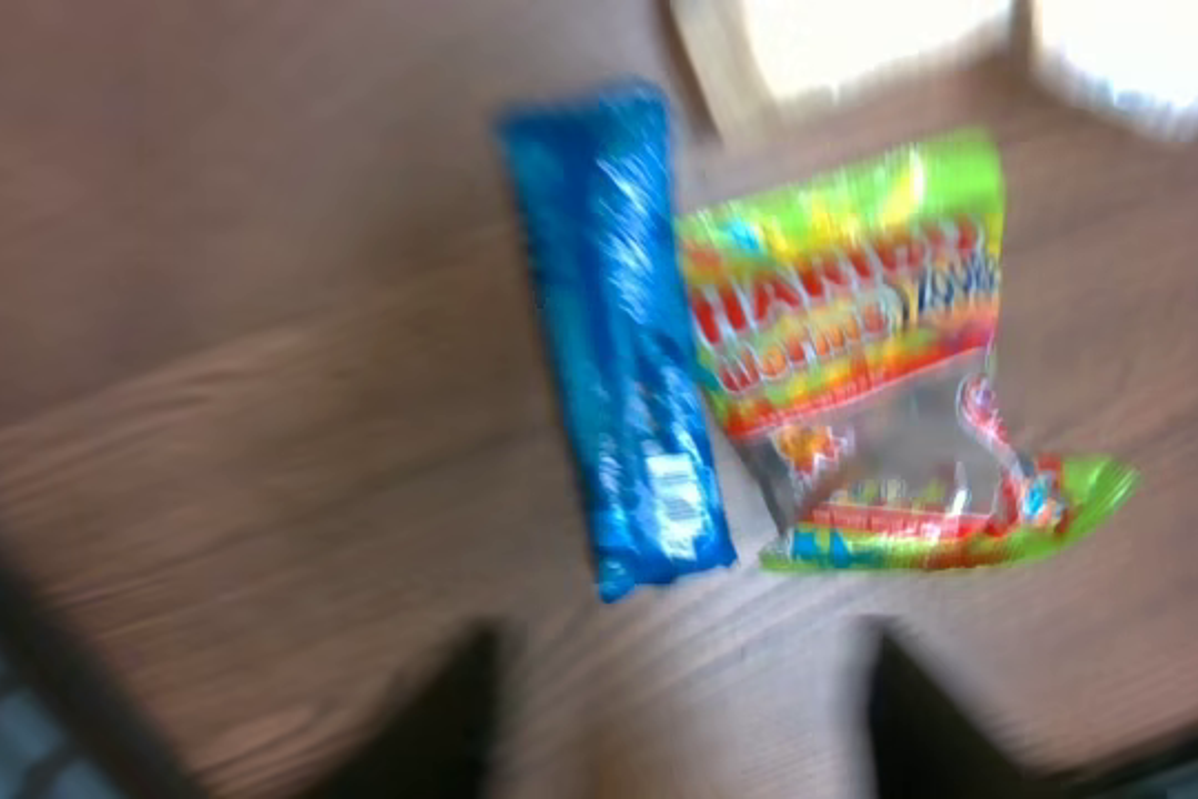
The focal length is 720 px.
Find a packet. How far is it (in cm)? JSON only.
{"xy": [839, 267], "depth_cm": 25.8}
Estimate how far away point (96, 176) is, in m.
0.253
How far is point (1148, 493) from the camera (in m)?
0.335
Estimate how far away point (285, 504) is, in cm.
29.9
